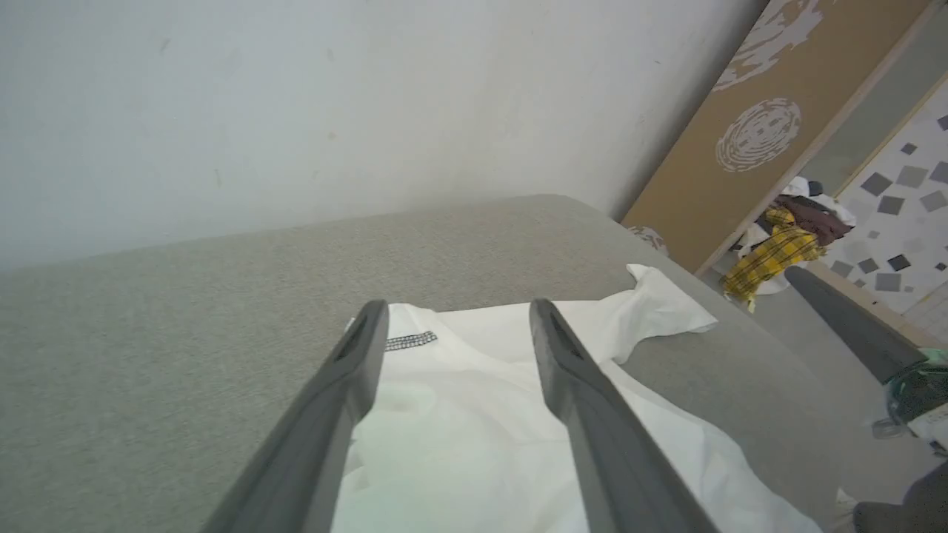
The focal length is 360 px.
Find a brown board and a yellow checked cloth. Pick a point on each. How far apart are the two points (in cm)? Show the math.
Brown board: pixel (740, 148), depth ≈ 74.3 cm
Yellow checked cloth: pixel (770, 255), depth ≈ 102.3 cm
Difference across the image ≈ 37.2 cm
Depth difference = 102.3 − 74.3 = 28.0 cm
Straight-line distance = √(difference across the image² + depth difference²) = √(37.2² + 28.0²) = 46.6 cm
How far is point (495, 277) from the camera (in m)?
0.366
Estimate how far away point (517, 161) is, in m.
0.647
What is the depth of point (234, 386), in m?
0.203
